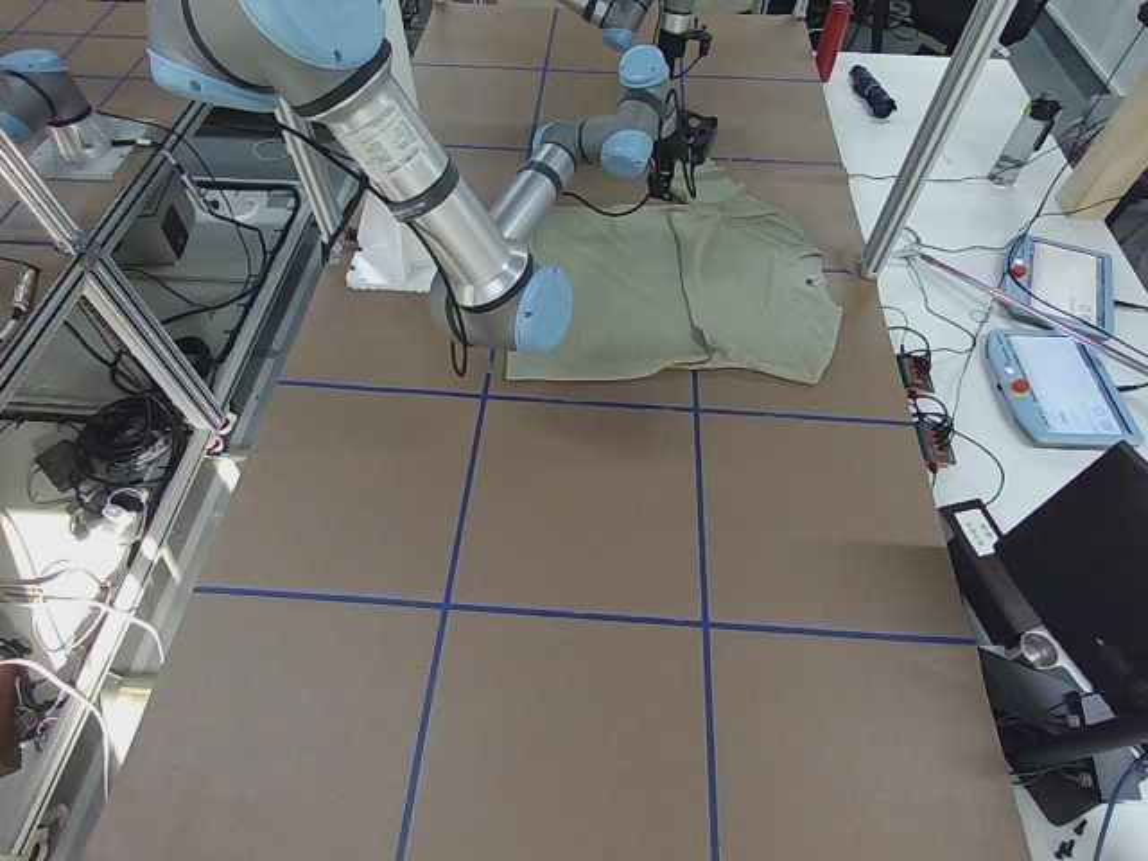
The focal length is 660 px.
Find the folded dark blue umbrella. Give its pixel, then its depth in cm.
(874, 94), 199.8 cm
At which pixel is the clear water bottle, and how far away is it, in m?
(1023, 142), 1.833 m
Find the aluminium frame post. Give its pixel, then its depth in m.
(960, 74), 1.072 m
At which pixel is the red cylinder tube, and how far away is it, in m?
(833, 33), 1.975 m
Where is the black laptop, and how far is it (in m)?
(1068, 580), 0.895 m
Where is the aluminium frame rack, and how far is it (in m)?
(140, 347), 1.747 m
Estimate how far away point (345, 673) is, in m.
0.963
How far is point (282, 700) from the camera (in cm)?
94.3
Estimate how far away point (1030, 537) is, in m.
0.951
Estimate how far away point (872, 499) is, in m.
1.131
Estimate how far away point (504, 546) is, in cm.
108.3
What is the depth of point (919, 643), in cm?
98.8
